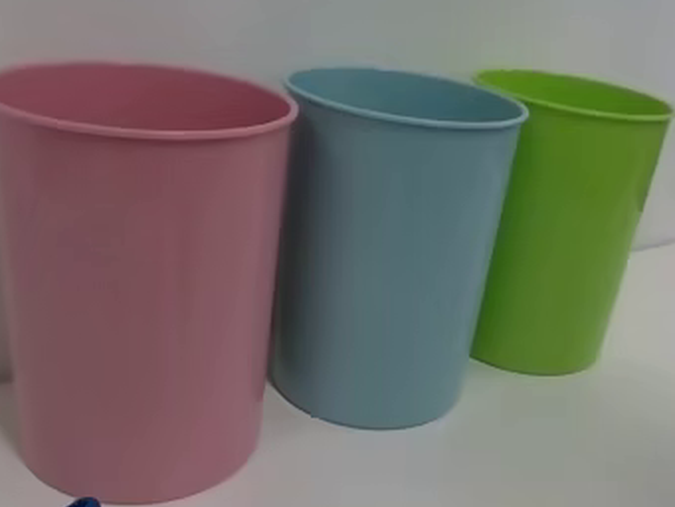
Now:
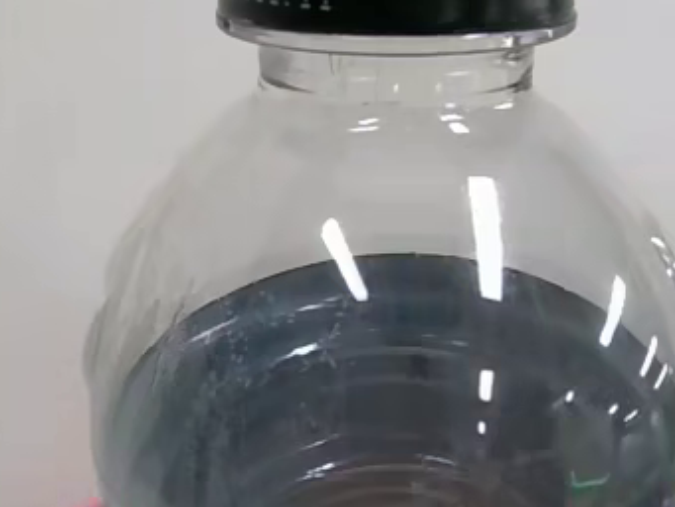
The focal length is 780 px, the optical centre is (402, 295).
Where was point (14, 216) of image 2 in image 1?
out of view
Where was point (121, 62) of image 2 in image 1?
out of view
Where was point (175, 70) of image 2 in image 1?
out of view
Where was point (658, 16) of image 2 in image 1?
out of view
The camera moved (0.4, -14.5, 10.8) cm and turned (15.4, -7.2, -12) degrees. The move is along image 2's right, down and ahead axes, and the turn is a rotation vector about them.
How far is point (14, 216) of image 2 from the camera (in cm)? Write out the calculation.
Same point in image 1: out of view, so can't triangulate
Depth ≈ 35.0 cm
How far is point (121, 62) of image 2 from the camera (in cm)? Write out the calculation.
Same point in image 1: out of view, so can't triangulate
Depth ≈ 35.0 cm
